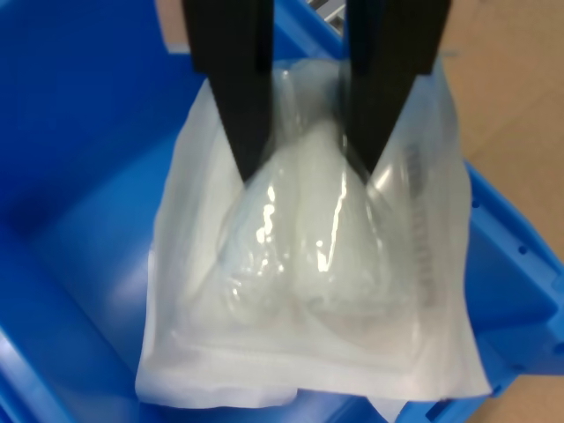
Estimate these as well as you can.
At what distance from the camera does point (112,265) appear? 280 millimetres
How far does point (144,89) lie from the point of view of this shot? 292 millimetres
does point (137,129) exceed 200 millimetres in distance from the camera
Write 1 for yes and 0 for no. 1
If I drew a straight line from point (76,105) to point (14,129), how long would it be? 31 millimetres
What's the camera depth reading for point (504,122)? 332 millimetres
